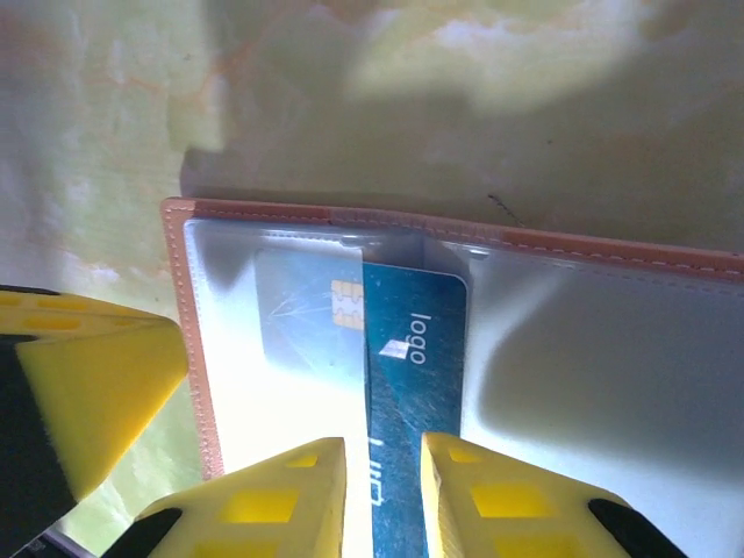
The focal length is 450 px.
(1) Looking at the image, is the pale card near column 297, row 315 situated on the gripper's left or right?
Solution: left
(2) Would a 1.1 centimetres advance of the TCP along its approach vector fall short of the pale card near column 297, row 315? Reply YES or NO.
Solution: YES
